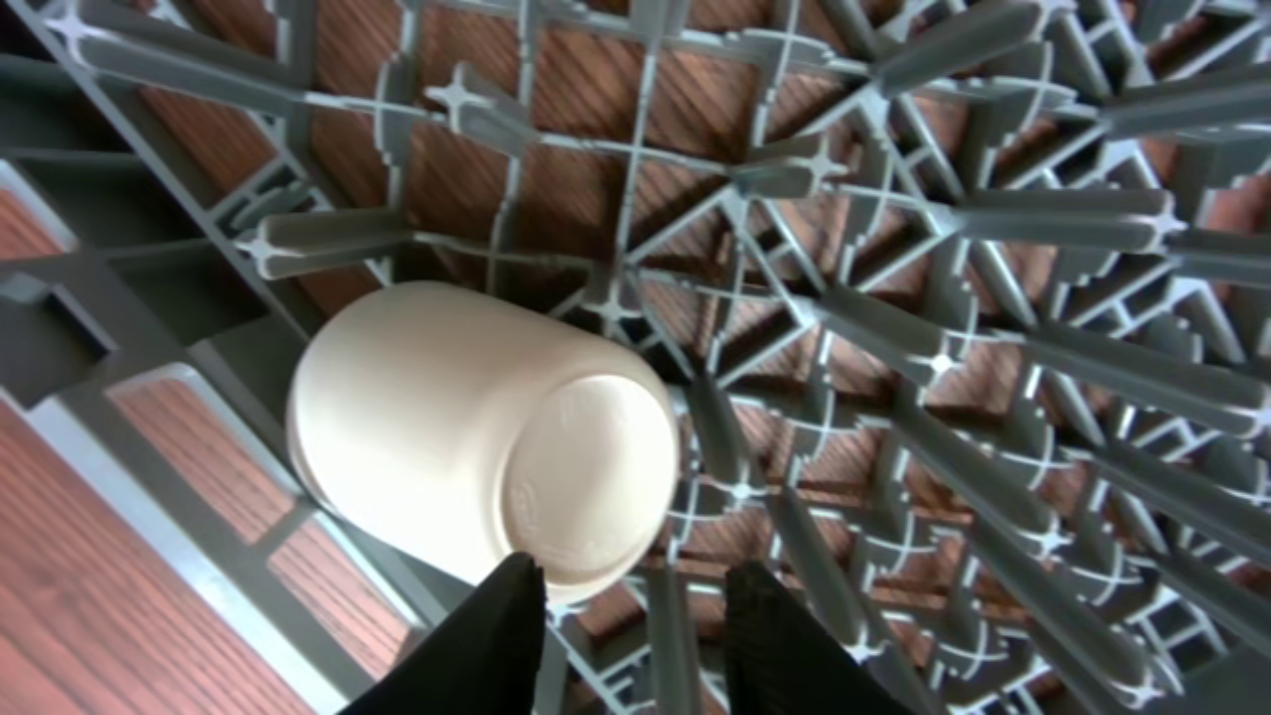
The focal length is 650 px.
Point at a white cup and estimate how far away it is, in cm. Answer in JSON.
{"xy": [483, 420], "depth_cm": 12.6}
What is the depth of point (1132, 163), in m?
0.204
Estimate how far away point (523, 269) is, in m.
0.221
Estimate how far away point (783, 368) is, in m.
0.234
